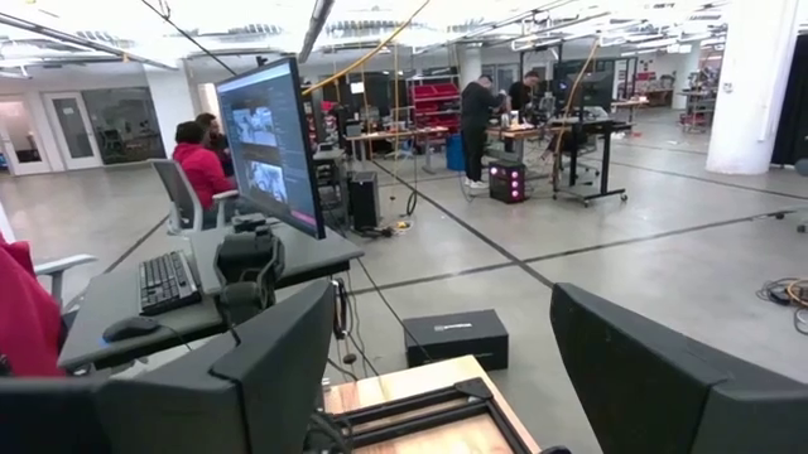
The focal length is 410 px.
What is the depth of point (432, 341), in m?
2.146
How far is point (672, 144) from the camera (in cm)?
627.4
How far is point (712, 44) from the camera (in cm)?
580.2
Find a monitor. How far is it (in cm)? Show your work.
Location: (265, 121)
Opposite edges: (255, 70), (283, 221)
Size in the image = √((283 − 255)² + (221 − 70)²) = 154 px
Real size ≈ 41.5 cm
Distance from the camera = focal length × real size ÷ size in the image = 410 × 41.5 ÷ 154 = 110.5 cm
